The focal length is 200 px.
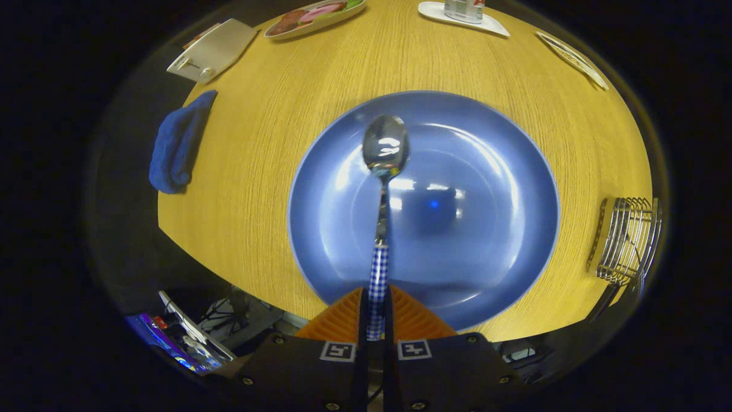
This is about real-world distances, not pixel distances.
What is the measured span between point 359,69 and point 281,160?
14.0 cm

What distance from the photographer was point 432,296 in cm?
13.5

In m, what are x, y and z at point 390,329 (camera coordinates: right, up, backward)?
(0.011, -0.071, -0.082)

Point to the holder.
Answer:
(628, 247)

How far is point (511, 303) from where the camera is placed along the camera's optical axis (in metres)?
0.10

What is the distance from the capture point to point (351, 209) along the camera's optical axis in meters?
0.15

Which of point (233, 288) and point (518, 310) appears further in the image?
point (233, 288)

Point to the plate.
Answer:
(506,168)

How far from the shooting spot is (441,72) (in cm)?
14.4

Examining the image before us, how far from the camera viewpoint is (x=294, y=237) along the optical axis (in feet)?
0.44

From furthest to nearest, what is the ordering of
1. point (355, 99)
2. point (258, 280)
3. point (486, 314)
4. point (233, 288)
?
point (233, 288) → point (258, 280) → point (355, 99) → point (486, 314)

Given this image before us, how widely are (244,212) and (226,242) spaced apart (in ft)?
0.21

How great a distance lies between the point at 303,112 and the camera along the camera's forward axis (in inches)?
7.05

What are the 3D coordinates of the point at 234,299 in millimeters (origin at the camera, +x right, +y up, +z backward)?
(-995, -781, -1088)

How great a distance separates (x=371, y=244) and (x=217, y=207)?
217 mm

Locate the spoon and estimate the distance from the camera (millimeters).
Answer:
(381,186), 148 millimeters

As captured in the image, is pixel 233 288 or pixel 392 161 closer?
pixel 392 161

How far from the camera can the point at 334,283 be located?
0.14m

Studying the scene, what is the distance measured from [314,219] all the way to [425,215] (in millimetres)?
83

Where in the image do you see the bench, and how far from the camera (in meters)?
[287,95], 0.186 meters

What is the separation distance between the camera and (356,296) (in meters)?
0.12
